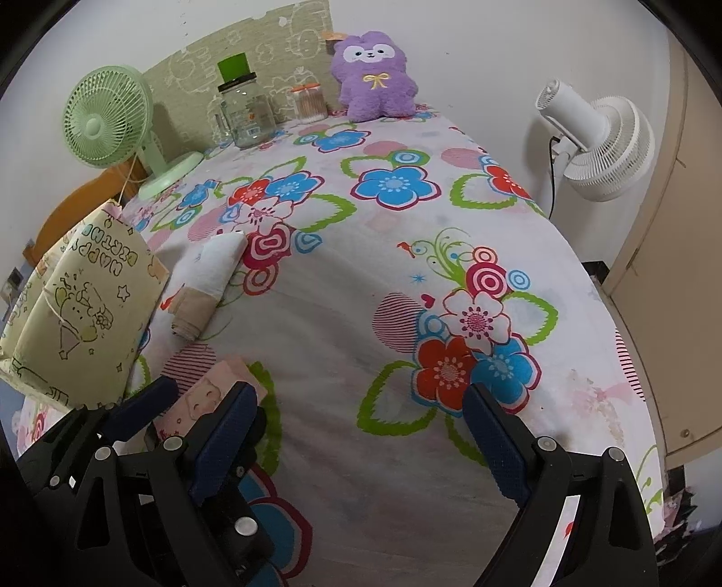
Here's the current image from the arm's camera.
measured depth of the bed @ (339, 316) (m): 0.160
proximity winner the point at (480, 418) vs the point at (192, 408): point at (480, 418)
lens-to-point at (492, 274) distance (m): 0.160
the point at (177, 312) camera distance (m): 0.170
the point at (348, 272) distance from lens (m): 0.180
